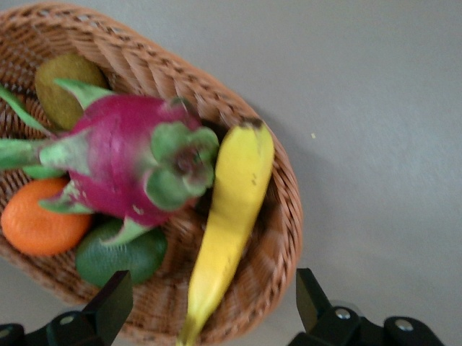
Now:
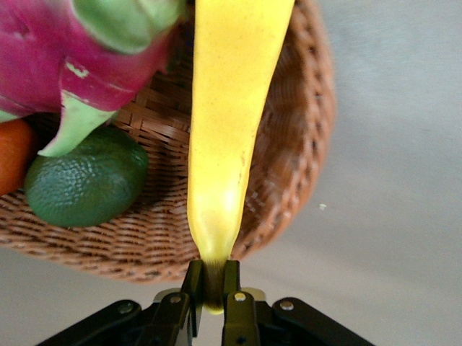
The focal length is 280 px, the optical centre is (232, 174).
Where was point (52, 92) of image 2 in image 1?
[120, 214]
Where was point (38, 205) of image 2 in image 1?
[83, 266]
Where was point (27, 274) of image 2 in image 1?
[50, 312]
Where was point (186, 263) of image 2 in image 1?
[177, 336]
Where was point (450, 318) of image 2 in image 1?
out of view
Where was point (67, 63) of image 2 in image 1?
[133, 206]
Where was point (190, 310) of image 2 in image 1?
on the gripper
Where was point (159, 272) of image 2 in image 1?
[155, 339]
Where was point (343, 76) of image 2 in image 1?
[326, 208]
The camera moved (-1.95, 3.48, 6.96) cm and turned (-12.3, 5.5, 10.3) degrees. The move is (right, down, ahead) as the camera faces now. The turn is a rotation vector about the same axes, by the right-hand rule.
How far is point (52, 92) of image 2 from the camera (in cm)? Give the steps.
Same point in image 1: (120, 214)
Lens distortion: small
Without the rotation = (120, 214) rotated by (12.3, -5.5, -10.3) degrees = (94, 177)
Shift in y = 177 − 92 = 85 px
Pixels from centre = 177 − 174 = 3 px
Depth = (focal length × move down − pixels from centre × move ahead) ÷ shift = (280 × 3.48 − 3 × 6.96) ÷ 85 = (974.4 − 20.88) ÷ 85 = 953.52 ÷ 85 = 11.2 cm
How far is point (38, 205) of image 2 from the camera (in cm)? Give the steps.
Same point in image 1: (83, 266)
Lens distortion: small
Without the rotation = (83, 266) rotated by (12.3, -5.5, -10.3) degrees = (70, 233)
Shift in x = 70 − 38 = 32 px
Pixels from centre = 70 − 232 = -162 px
Depth = (focal length × move right − pixels from centre × move ahead) ÷ shift = (280 × (-1.95) − (-162) × 6.96) ÷ 32 = (-546 − (-1127.52)) ÷ 32 = 581.52 ÷ 32 = 18.2 cm
